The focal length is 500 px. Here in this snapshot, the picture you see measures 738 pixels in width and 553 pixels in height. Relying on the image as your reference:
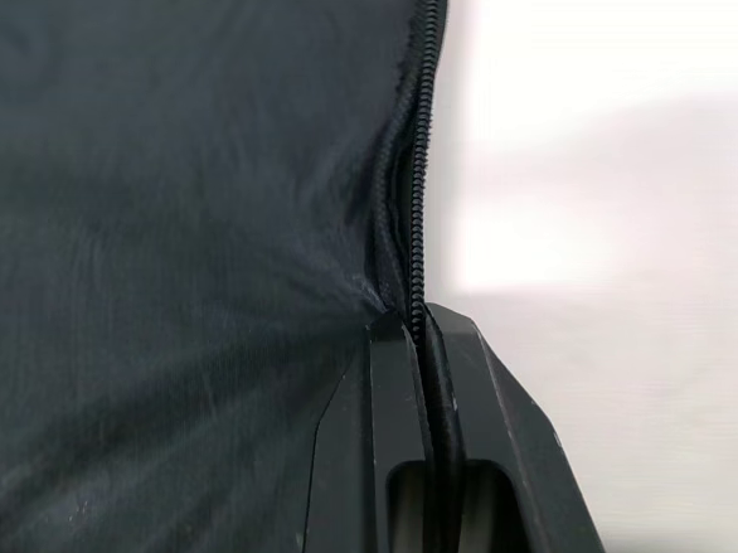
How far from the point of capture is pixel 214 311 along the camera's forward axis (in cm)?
11.2

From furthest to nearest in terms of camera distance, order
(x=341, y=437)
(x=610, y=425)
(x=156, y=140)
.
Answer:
(x=156, y=140), (x=610, y=425), (x=341, y=437)

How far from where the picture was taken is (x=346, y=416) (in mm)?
67

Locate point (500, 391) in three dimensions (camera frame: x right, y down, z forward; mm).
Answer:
(18, 16, 69)

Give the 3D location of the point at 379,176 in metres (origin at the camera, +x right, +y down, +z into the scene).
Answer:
(0.002, -0.021, 0.106)

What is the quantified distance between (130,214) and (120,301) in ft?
0.076

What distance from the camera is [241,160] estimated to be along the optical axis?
12.3 cm

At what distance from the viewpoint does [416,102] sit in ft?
0.368

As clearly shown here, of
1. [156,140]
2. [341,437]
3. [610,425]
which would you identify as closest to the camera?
[341,437]

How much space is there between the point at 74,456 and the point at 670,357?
0.421 feet

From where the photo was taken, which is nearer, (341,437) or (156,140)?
(341,437)

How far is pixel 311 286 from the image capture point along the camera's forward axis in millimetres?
108

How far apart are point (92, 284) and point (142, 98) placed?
5.5 centimetres

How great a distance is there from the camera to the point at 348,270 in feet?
0.345

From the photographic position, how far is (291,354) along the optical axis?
105mm

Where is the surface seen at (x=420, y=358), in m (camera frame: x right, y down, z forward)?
(0.008, 0.013, 0.081)

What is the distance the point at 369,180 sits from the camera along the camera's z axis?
0.355 feet

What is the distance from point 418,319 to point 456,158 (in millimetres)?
51

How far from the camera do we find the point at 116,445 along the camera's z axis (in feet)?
0.350

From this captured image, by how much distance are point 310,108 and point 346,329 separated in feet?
0.188

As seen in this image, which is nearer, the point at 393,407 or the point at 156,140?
the point at 393,407

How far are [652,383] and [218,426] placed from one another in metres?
0.088

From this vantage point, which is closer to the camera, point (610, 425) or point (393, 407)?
point (393, 407)
